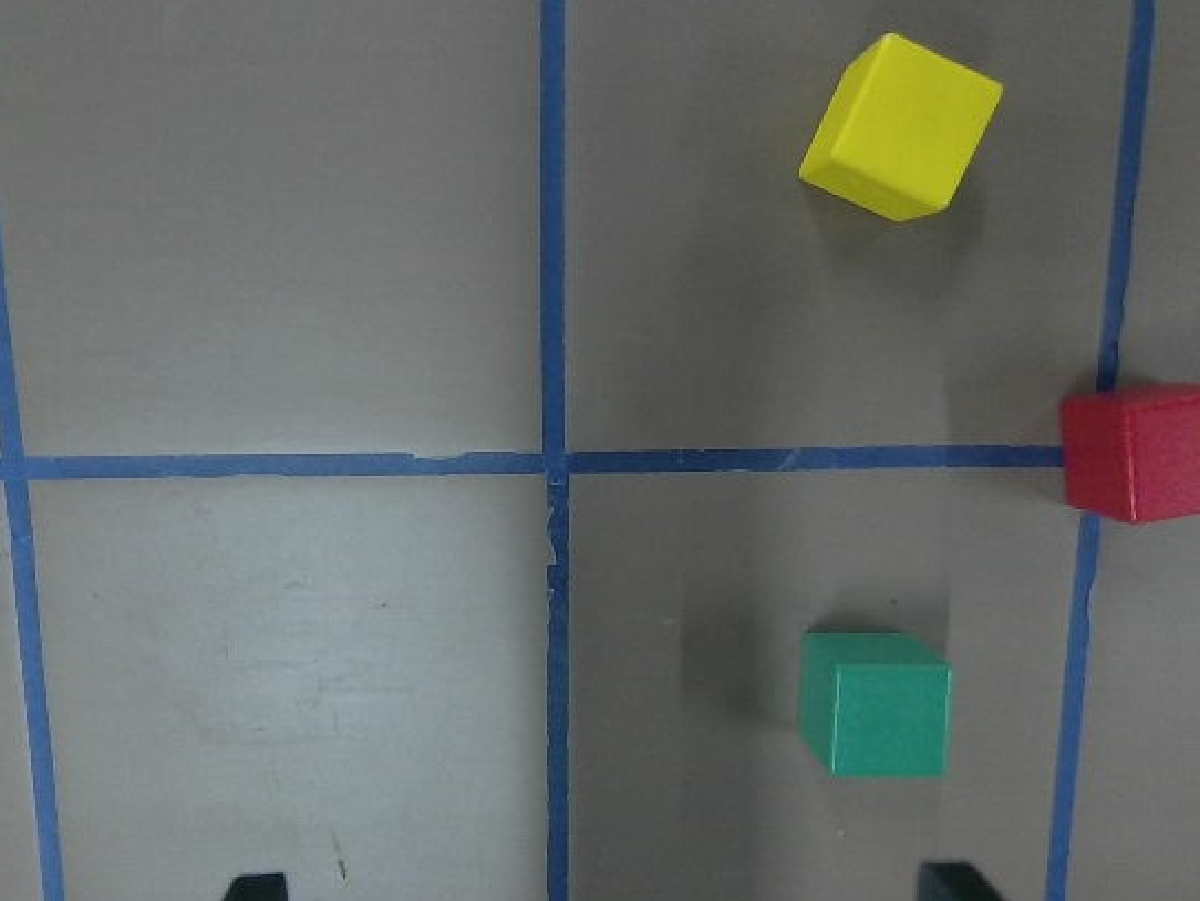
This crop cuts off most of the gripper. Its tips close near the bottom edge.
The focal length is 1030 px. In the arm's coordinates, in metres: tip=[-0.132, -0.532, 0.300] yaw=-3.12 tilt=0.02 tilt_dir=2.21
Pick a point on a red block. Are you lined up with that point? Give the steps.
Red block: at (1141, 446)
Going straight down, the gripper lands at: (538, 560)
Offset right in the image ≈ 0.238 m
Offset up in the image ≈ 0.050 m
Image right, in the arm's axes = (cos(yaw), sin(yaw)) = (cos(-3.12), sin(-3.12)) = (-1.000, -0.022)
Image up, in the arm's axes = (-sin(yaw), cos(yaw)) = (0.022, -1.000)
Move = offset right * image right + offset up * image up = 0.238 * (-1.000, -0.022) + 0.050 * (0.022, -1.000) = (-0.237, -0.055) m
Goal = tip + move = (-0.132, -0.532) + (-0.237, -0.055) = (-0.369, -0.587) m
Distance to move = sqrt((-0.237)^2 + (-0.055)^2) = 0.243 m
Lined up (within 0.02 m)? 0.243 >= 0.02, so no
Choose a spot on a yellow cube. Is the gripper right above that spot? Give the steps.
Yellow cube: at (900, 131)
Going straight down, the gripper lands at: (538, 560)
Offset right in the image ≈ 0.136 m
Offset up in the image ≈ 0.169 m
Image right, in the arm's axes = (cos(yaw), sin(yaw)) = (cos(-3.12), sin(-3.12)) = (-1.000, -0.022)
Image up, in the arm's axes = (-sin(yaw), cos(yaw)) = (0.022, -1.000)
Move = offset right * image right + offset up * image up = 0.136 * (-1.000, -0.022) + 0.169 * (0.022, -1.000) = (-0.132, -0.172) m
Goal = tip + move = (-0.132, -0.532) + (-0.132, -0.172) = (-0.264, -0.704) m
Distance to move = sqrt((-0.132)^2 + (-0.172)^2) = 0.217 m
Lined up (within 0.02 m)? 0.217 >= 0.02, so no
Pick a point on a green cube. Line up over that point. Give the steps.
Green cube: at (875, 694)
Going straight down, the gripper lands at: (538, 560)
Offset right in the image ≈ 0.136 m
Offset up in the image ≈ -0.050 m
Image right, in the arm's axes = (cos(yaw), sin(yaw)) = (cos(-3.12), sin(-3.12)) = (-1.000, -0.022)
Image up, in the arm's axes = (-sin(yaw), cos(yaw)) = (0.022, -1.000)
Move = offset right * image right + offset up * image up = 0.136 * (-1.000, -0.022) + (-0.050) * (0.022, -1.000) = (-0.137, 0.047) m
Goal = tip + move = (-0.132, -0.532) + (-0.137, 0.047) = (-0.269, -0.485) m
Distance to move = sqrt((-0.137)^2 + 0.047^2) = 0.145 m
Lined up before the move (within 0.02 m)? 0.145 >= 0.02, so no
